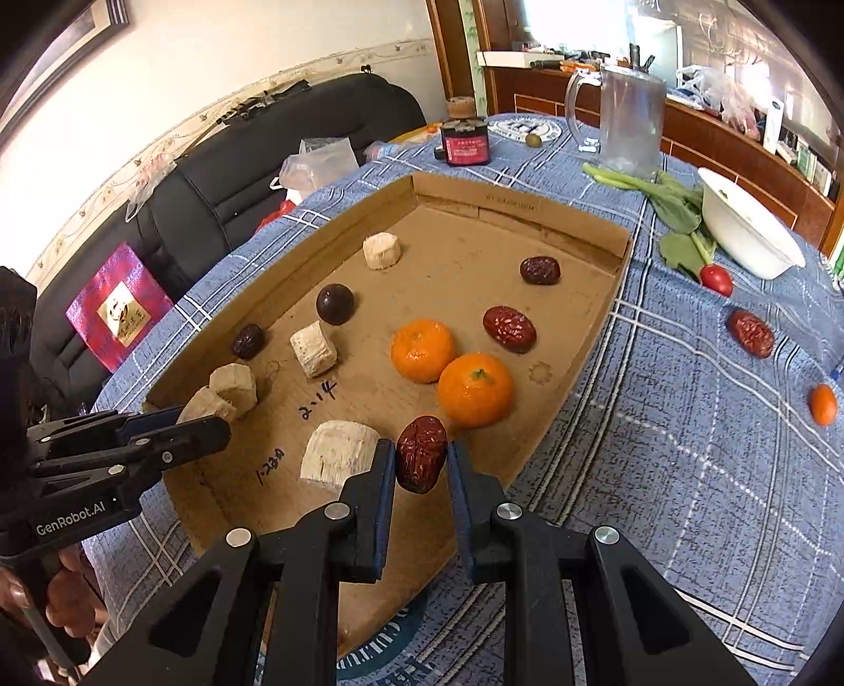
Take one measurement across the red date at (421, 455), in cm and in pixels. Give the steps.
Actual size ~ 3.0 cm
Edge pixels: (421, 416), (421, 493)
Apparent size = 493 - 416 = 77 px
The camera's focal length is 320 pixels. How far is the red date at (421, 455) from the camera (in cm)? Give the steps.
Depth = focal length * actual size / apparent size = 320 * 3.0 / 77 = 12.5 cm
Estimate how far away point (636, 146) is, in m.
0.238
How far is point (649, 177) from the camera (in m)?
0.257
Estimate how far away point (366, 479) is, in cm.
9.4
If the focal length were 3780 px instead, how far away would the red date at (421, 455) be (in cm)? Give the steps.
Depth = focal length * actual size / apparent size = 3780 * 3.0 / 77 = 147.3 cm
